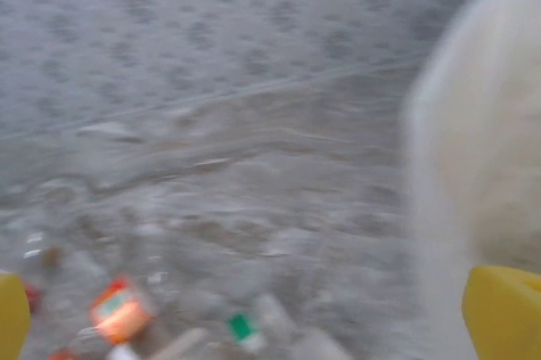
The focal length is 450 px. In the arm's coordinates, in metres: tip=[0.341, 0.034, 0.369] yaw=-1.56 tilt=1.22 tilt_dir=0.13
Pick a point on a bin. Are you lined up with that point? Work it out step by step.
Bin: pixel (503, 116)
Spot straight below the gripper: below the picture
Gap right in the picture ≈ 0.114 m
Gap up in the picture ≈ 0.134 m
Picture right, in the arm's axes = (cos(yaw), sin(yaw)) = (cos(-1.56), sin(-1.56)) = (0.011, -1.000)
Picture up, in the arm's axes = (-sin(yaw), cos(yaw)) = (1.000, 0.011)
Move = gap right × picture right + gap up × picture up = 0.114 × (0.011, -1.000) + 0.134 × (1.000, 0.011) = (0.135, -0.113) m
Goal = tip + move = (0.341, 0.034) + (0.135, -0.113) = (0.476, -0.079) m
Length of the move = √(0.135² + (-0.113)²) = 0.176 m
Lined up (within 0.02 m)? 0.176 ≥ 0.02, so no
